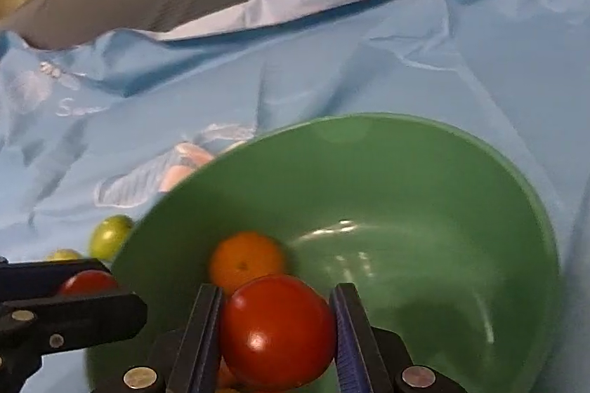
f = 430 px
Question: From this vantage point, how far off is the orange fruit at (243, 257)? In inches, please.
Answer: 9 inches

